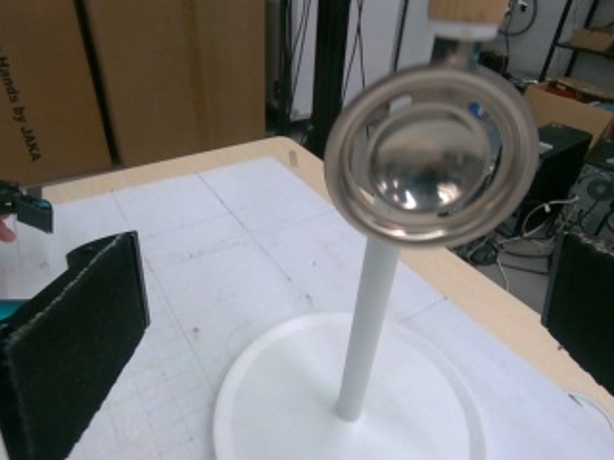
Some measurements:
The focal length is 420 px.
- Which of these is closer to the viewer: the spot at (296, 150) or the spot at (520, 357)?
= spot at (520, 357)
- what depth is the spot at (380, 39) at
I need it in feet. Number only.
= 6.7
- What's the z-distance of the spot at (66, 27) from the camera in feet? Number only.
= 5.3
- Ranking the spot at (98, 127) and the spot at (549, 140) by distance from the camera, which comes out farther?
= spot at (98, 127)
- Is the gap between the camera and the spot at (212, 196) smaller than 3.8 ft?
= Yes.
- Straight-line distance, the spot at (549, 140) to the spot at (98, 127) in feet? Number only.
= 6.1
